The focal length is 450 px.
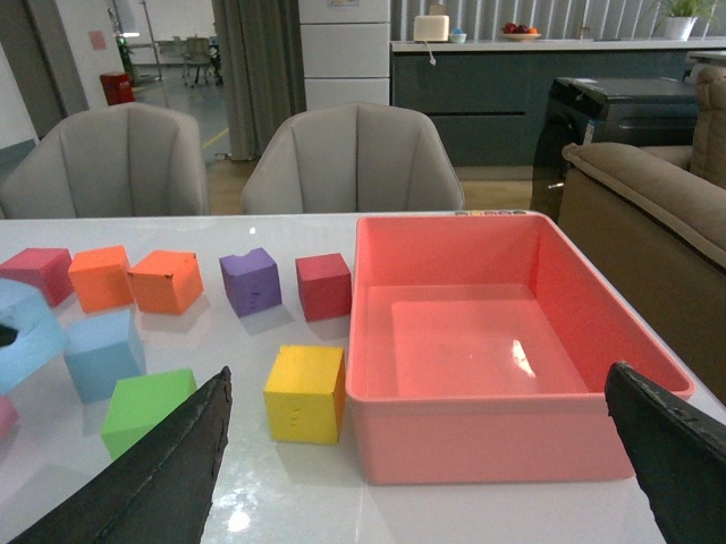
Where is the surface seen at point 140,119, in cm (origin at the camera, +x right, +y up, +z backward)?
(-53.2, 37.6, -106.5)

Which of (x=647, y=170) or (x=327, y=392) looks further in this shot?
(x=647, y=170)

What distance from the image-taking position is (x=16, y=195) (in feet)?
3.351

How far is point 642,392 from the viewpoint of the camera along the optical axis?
0.087 m

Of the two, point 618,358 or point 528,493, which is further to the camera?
point 618,358

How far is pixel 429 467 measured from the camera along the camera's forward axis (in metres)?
0.350

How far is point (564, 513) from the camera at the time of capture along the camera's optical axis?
0.343m

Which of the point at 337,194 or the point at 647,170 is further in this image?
the point at 647,170

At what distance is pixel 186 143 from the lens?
1.032 metres

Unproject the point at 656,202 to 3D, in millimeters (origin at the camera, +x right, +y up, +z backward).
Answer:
(811, 208, -1241)

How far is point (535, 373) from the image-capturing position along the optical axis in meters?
0.474

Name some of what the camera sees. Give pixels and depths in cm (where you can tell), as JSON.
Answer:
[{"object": "table block", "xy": [102, 354], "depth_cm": 43.4}, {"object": "held block", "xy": [25, 330]}]

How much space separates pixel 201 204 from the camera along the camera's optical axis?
3.283 feet

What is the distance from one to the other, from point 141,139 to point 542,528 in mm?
1117

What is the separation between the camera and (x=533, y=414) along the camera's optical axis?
1.025 feet

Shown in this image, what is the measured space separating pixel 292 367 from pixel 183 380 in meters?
0.093

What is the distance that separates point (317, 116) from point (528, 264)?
0.641m

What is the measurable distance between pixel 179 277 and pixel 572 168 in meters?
1.578
